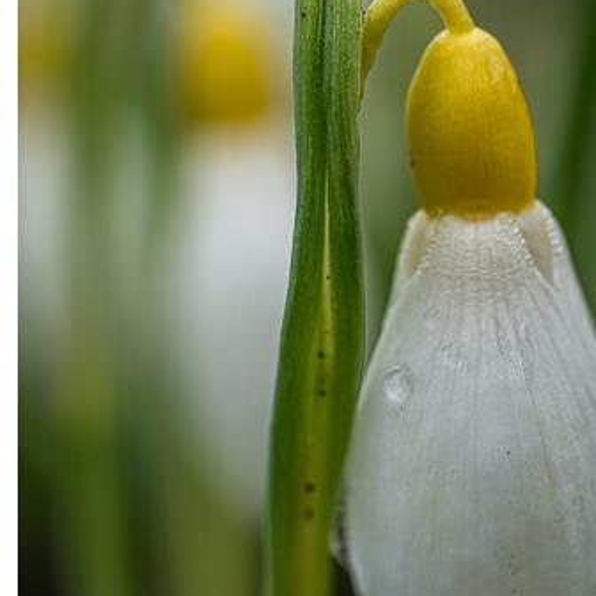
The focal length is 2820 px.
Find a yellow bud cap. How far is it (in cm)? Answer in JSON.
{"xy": [462, 110], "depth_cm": 11.2}
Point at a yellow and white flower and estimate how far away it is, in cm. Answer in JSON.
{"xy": [481, 408], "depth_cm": 11.2}
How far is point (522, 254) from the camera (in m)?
0.11
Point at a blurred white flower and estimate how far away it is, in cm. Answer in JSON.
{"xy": [231, 298], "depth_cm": 15.4}
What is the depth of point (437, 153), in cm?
11.2
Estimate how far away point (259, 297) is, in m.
0.15
